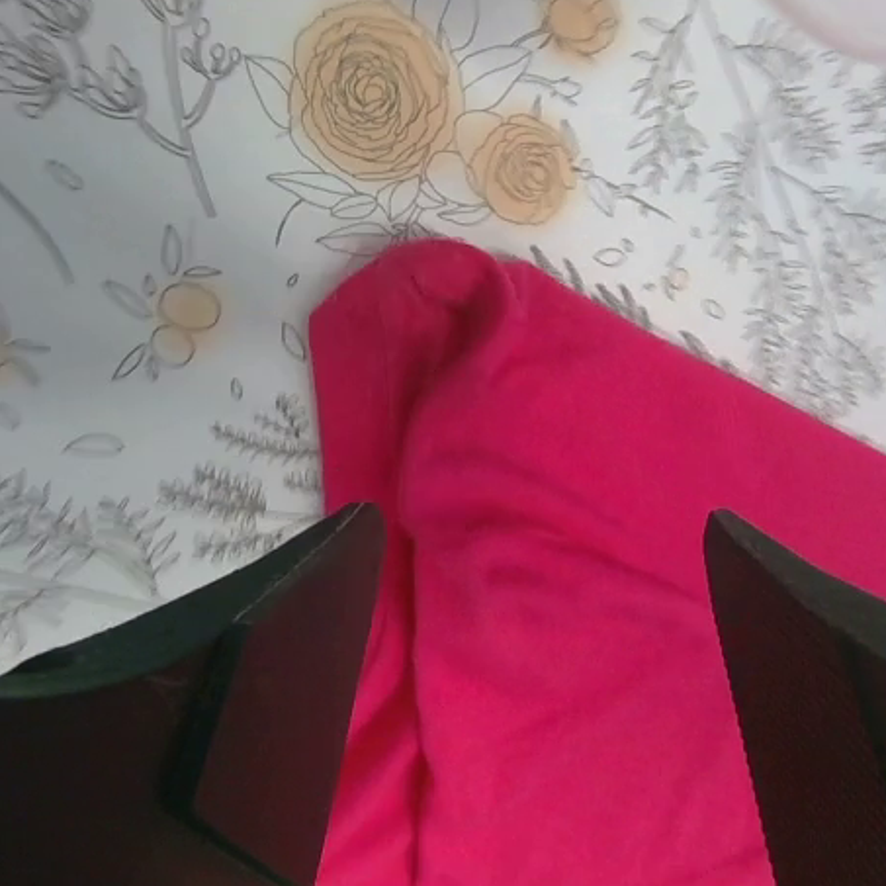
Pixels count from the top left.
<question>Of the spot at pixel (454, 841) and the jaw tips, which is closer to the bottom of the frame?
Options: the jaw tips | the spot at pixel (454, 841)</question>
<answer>the spot at pixel (454, 841)</answer>
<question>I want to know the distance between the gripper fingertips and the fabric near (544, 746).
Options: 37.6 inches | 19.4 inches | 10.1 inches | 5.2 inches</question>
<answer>5.2 inches</answer>
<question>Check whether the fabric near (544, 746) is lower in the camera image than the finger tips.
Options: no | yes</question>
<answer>yes</answer>
